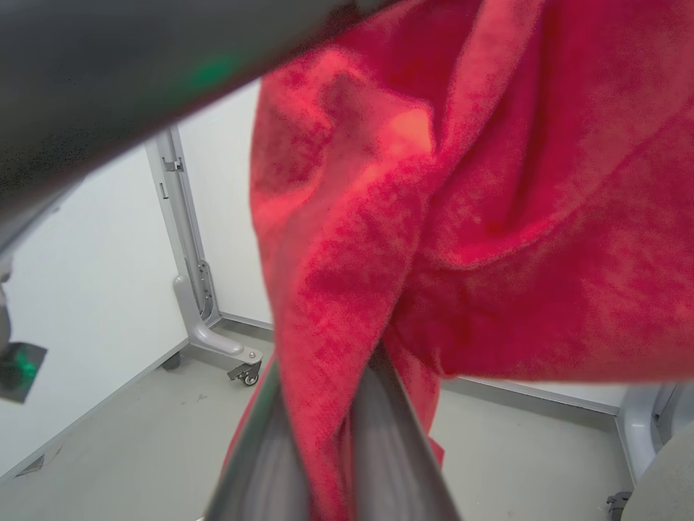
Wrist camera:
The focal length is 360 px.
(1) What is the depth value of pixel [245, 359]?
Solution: Estimated at 81.0 centimetres.
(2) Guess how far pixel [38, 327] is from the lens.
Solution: Roughly 54.3 centimetres from the viewpoint.
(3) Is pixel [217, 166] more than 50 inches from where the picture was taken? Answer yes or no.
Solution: no
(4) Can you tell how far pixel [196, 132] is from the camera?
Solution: The camera is 76.4 centimetres from pixel [196, 132].
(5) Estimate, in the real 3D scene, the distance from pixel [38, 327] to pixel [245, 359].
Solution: The distance is about 40.5 centimetres.
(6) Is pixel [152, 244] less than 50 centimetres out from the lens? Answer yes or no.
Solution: no
